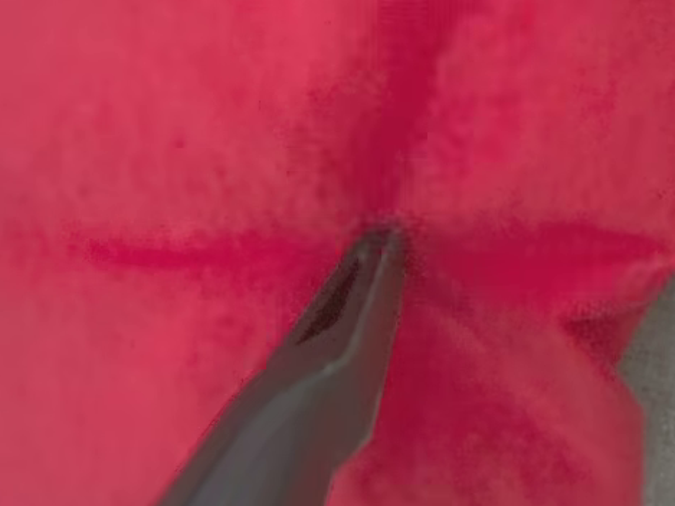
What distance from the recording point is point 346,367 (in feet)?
0.289

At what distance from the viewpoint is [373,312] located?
0.317 feet

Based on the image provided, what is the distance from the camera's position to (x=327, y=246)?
0.117 meters

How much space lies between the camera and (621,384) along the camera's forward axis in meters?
0.101

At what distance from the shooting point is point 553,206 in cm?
9.7

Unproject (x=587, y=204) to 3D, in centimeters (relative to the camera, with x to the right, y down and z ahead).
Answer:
(3.4, -0.7, 9.5)

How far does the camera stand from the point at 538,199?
0.098 meters

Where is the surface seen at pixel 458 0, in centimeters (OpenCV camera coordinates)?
(1.7, -3.7, 10.1)

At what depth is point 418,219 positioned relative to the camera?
0.110m

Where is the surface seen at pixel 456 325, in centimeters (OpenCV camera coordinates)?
(1.8, 1.1, 10.8)

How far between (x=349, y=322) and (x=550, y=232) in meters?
0.031

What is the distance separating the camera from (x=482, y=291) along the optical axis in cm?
10.7

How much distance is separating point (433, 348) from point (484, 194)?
2.5 centimetres

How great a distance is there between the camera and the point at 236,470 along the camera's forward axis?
0.251 ft

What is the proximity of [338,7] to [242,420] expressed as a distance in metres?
0.058
